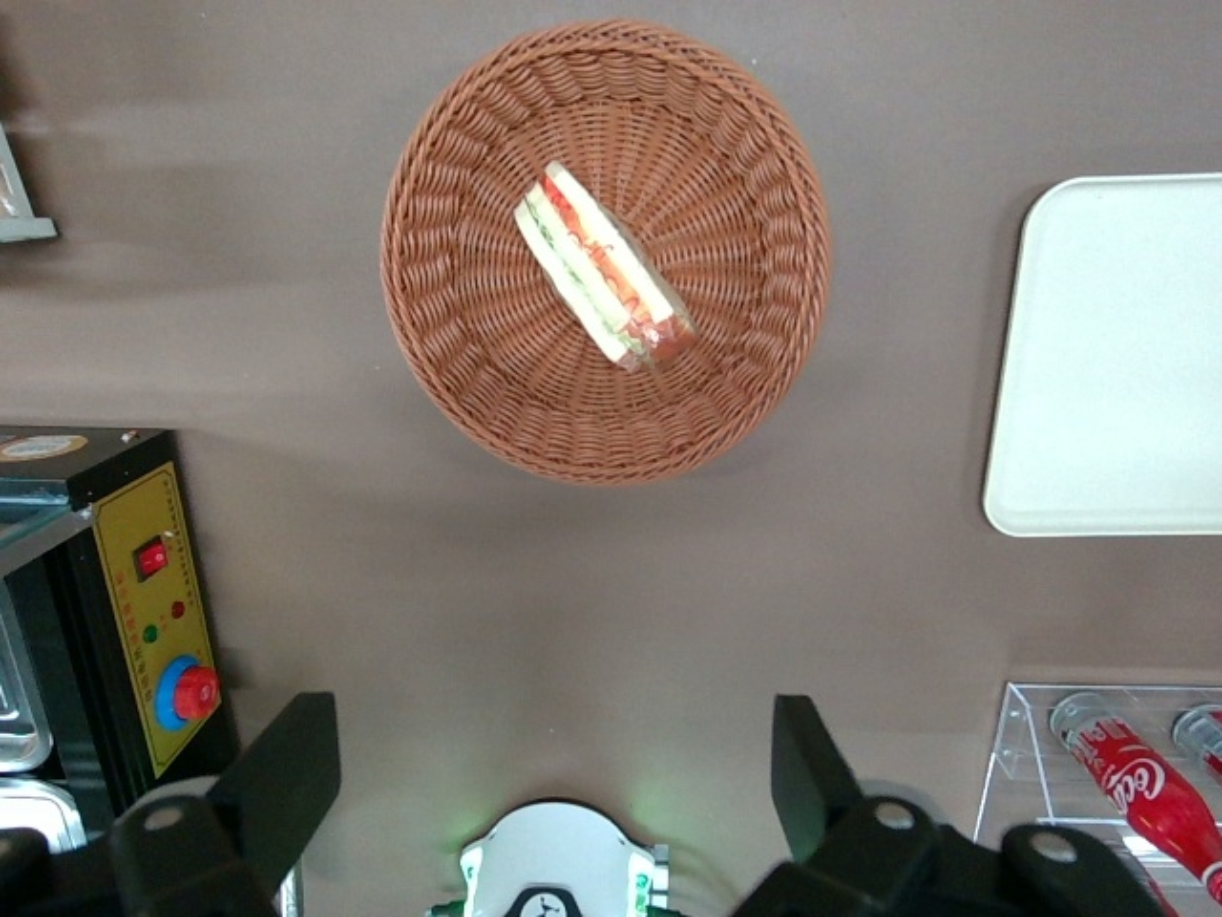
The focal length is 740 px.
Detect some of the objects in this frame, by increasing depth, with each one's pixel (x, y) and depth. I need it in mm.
- wrapped sandwich: [592, 262]; 444 mm
- brown wicker basket: [669, 132]; 490 mm
- black and yellow machine: [111, 692]; 522 mm
- red soda bottle: [1152, 795]; 539 mm
- white tray: [1108, 419]; 556 mm
- clear plastic bin: [1032, 778]; 672 mm

